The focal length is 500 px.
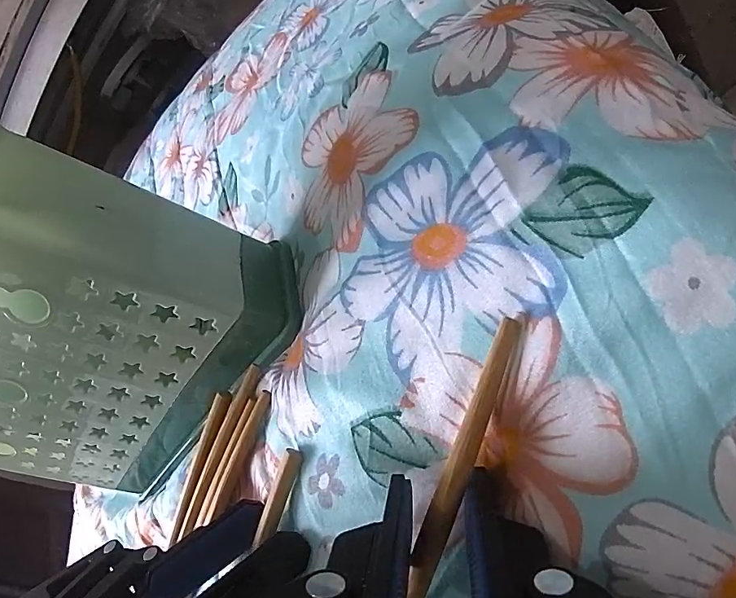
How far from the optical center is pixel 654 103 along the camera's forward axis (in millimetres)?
105

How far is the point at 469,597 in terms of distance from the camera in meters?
0.10

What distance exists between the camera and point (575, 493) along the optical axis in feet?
0.29

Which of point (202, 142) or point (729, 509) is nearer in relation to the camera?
point (729, 509)

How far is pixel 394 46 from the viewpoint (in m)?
0.19

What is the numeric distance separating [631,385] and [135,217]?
0.17 meters

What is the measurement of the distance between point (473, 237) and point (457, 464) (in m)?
0.06

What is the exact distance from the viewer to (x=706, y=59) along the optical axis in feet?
1.64

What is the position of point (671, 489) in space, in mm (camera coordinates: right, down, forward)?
(56, 34, 76)

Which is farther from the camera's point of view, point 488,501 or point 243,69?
point 243,69

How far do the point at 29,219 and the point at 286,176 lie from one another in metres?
0.12

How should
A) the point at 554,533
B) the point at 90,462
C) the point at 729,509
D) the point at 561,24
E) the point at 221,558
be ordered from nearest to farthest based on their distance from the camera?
the point at 729,509 → the point at 554,533 → the point at 561,24 → the point at 221,558 → the point at 90,462

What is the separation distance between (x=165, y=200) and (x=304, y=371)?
0.297 ft

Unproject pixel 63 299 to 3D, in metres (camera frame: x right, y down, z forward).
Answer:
(-0.107, -0.003, 0.153)

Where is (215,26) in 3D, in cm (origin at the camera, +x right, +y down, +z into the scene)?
(-19.7, -34.1, 53.8)

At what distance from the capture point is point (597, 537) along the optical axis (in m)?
0.08

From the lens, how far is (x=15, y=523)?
1.16 metres

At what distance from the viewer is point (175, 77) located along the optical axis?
2.517ft

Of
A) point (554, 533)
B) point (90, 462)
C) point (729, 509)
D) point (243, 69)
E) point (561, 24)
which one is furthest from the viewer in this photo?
point (243, 69)

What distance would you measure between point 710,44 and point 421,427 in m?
0.67

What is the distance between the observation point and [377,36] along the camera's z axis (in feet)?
0.66

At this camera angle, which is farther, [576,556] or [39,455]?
[39,455]
